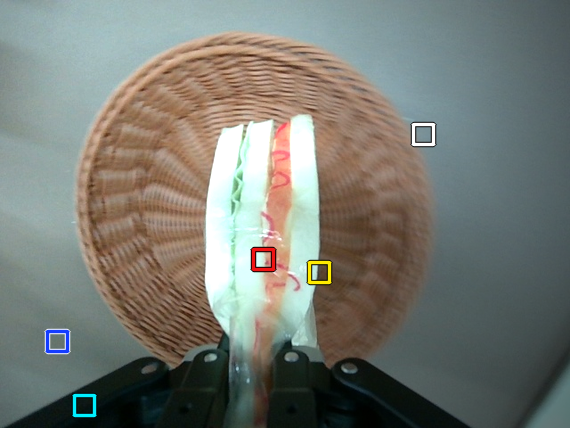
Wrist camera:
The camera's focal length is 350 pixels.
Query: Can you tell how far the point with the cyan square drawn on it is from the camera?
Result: 9.3 cm
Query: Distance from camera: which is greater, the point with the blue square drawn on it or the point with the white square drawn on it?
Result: the point with the blue square drawn on it
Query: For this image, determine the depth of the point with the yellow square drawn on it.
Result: 31.7 cm
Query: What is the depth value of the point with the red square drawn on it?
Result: 13.7 cm
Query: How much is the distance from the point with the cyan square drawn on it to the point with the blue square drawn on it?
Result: 38.0 cm
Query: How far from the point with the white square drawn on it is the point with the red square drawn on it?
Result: 22.0 cm
